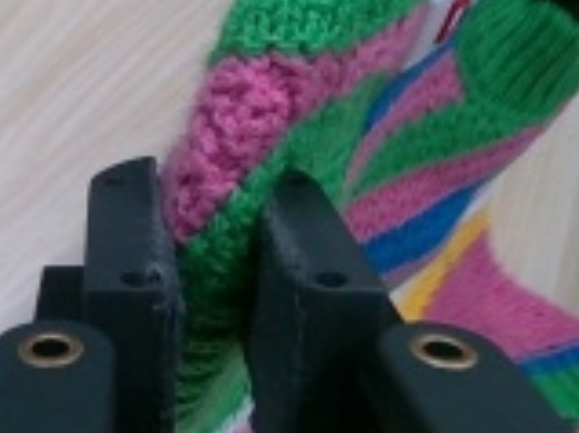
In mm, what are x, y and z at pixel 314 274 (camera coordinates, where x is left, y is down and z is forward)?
(-2, 6, 79)

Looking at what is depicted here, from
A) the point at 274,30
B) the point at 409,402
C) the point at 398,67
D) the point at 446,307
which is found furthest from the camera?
the point at 446,307

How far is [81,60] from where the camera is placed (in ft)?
1.121

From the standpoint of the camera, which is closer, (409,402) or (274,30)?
(409,402)

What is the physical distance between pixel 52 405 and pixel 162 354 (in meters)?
0.017

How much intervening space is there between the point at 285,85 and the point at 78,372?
0.042 metres

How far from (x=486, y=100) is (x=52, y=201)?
0.163 metres

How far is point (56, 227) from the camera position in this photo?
0.871 feet

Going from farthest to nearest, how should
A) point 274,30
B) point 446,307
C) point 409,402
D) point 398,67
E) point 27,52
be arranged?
point 27,52
point 446,307
point 398,67
point 274,30
point 409,402

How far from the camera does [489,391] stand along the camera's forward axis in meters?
0.070

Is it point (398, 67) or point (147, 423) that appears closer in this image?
point (147, 423)

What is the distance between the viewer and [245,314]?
3.78 inches

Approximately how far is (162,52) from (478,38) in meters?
0.232

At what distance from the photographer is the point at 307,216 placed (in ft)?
0.304

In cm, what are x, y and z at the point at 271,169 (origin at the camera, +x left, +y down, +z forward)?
(0.3, -0.6, 9.7)

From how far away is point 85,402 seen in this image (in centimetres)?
6.3

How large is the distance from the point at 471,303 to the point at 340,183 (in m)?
0.164

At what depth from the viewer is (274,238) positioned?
0.088m

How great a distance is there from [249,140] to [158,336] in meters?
0.026

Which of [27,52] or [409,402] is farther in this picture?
[27,52]

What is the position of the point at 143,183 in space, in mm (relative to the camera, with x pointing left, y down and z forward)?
(18, -4, 97)

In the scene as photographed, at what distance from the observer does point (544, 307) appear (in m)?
0.293

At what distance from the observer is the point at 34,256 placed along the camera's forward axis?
253 mm
